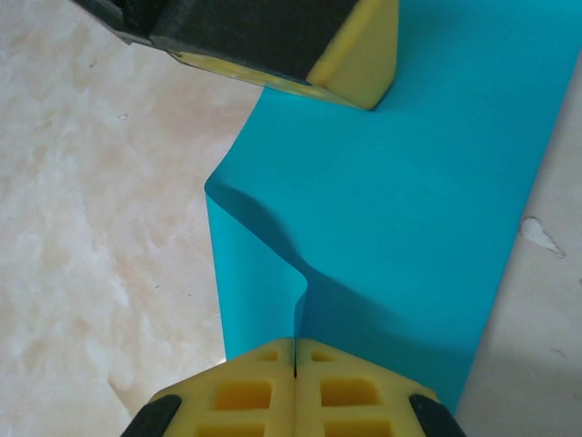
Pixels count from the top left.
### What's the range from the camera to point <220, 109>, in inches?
5.9 inches

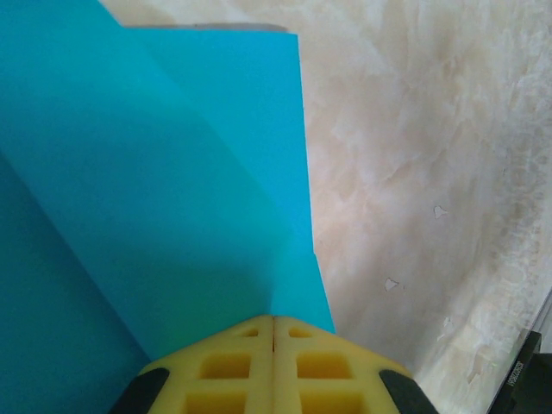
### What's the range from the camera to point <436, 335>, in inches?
7.5 inches

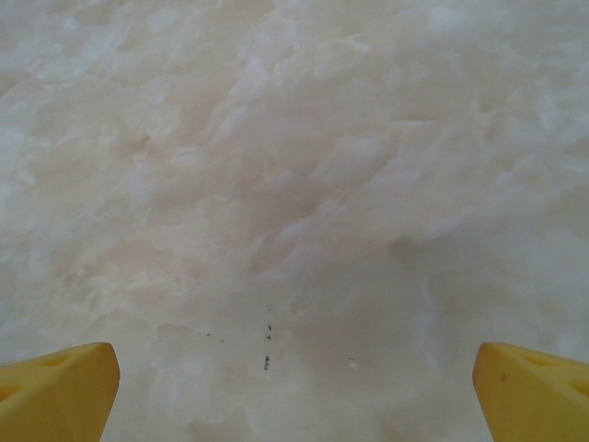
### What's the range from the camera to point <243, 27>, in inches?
9.4 inches

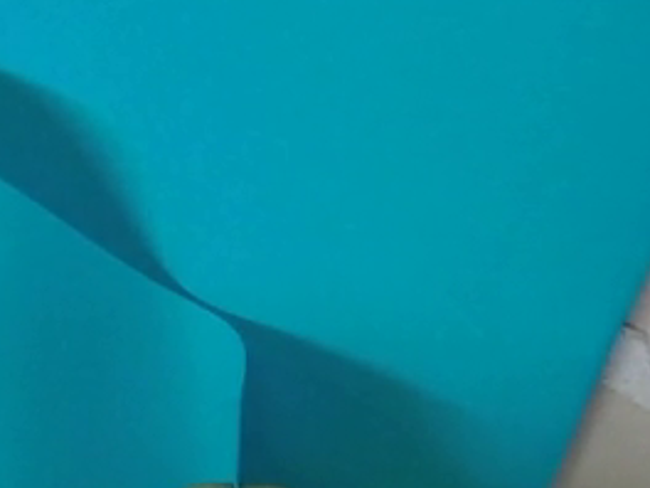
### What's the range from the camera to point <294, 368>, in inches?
3.9 inches

